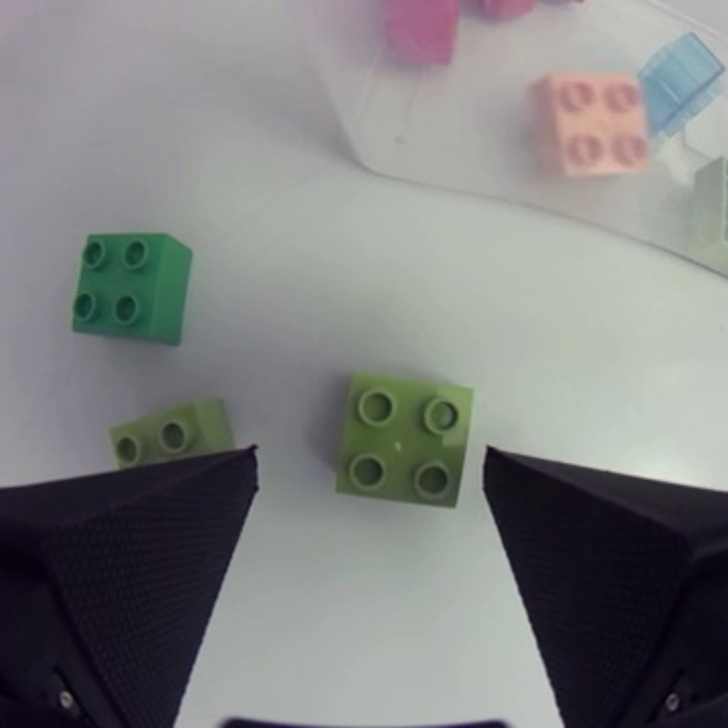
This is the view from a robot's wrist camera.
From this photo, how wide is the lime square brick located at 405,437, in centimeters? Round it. approx. 3 cm
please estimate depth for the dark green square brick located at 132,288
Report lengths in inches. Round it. approx. 5 in
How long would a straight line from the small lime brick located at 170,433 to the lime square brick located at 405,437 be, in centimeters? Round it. approx. 6 cm
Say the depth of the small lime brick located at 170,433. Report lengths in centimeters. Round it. approx. 12 cm
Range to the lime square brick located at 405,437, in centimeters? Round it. approx. 11 cm
